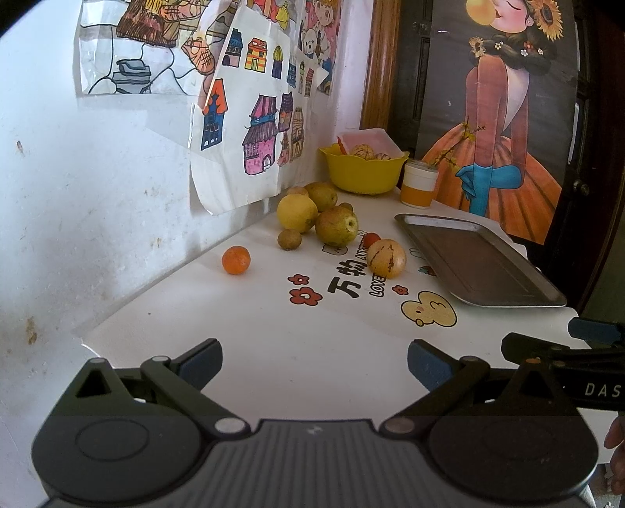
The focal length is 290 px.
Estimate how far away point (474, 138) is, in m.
0.81
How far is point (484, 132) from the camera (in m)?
0.78
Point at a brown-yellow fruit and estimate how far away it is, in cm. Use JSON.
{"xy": [337, 224], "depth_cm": 34.9}
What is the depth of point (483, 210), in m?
0.90
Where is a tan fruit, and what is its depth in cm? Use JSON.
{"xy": [385, 256], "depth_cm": 30.7}
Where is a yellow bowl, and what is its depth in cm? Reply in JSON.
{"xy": [352, 173], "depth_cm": 60.9}
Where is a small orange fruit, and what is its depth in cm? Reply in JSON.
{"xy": [235, 260], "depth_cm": 27.8}
